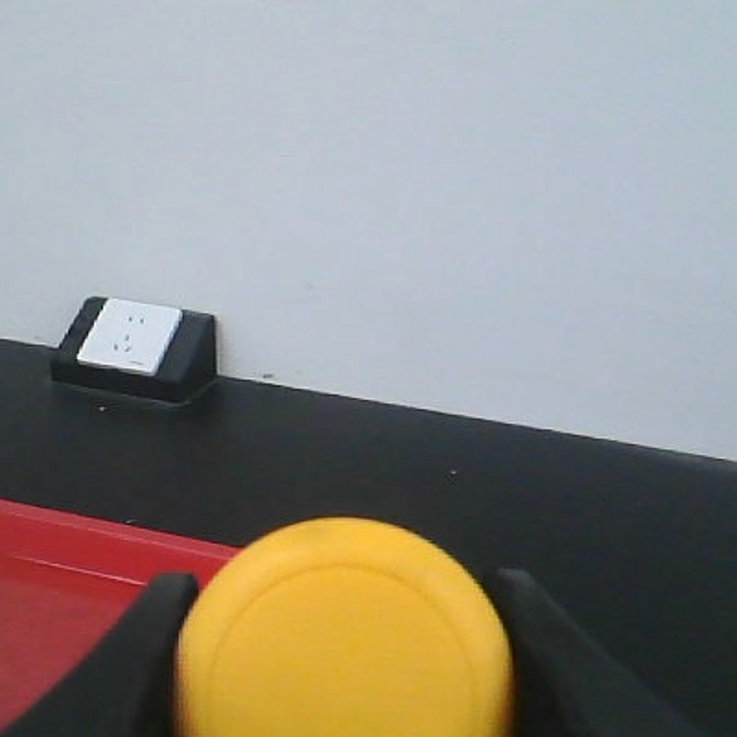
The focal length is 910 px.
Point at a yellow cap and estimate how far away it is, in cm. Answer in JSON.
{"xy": [345, 658], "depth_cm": 9.4}
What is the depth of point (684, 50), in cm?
74.4
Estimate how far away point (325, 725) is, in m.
0.087
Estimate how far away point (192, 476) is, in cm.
77.3
